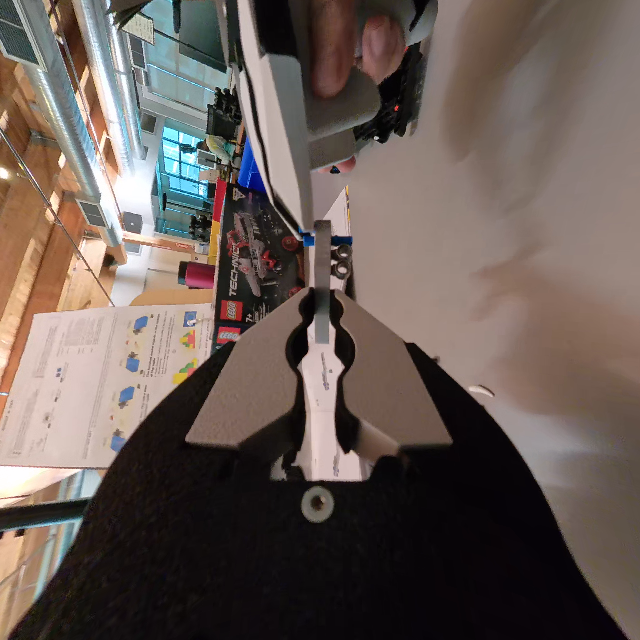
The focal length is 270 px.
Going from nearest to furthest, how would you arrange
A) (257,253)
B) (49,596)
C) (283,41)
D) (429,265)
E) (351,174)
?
(49,596) < (283,41) < (429,265) < (351,174) < (257,253)

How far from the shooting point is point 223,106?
2788 mm

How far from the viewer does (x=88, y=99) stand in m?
4.78

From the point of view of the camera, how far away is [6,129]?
3408 mm

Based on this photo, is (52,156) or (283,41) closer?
(283,41)

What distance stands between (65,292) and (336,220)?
654.9 centimetres

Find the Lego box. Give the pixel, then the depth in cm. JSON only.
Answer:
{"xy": [249, 270], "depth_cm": 42.7}

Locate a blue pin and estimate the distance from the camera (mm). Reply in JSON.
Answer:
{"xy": [341, 239], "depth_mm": 136}

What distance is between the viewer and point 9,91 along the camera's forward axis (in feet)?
9.91

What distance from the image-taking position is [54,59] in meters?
2.88

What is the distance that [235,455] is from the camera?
0.204 ft

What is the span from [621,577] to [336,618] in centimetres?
14.2

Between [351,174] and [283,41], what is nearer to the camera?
[283,41]

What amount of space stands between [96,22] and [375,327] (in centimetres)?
692.0

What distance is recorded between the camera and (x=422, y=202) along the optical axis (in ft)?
0.73

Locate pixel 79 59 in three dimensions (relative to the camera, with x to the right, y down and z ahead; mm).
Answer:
(-3864, -4180, 4314)

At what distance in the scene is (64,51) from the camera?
3.74 m

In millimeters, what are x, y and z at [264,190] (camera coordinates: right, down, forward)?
(-108, -250, 519)

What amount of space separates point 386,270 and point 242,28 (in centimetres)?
18.9

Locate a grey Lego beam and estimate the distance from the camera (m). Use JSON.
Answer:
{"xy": [321, 263], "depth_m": 0.127}
